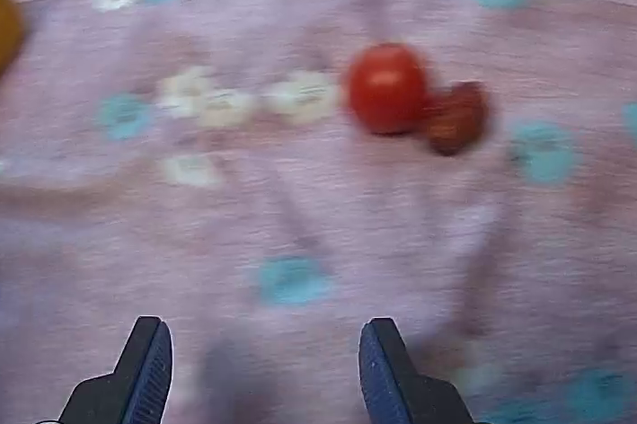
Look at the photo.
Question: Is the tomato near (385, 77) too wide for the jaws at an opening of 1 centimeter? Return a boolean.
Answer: True

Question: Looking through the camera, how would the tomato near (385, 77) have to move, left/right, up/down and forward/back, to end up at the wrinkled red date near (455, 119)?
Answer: 2.2 centimeters to the right, 1.3 centimeters down, 0.2 centimeters back

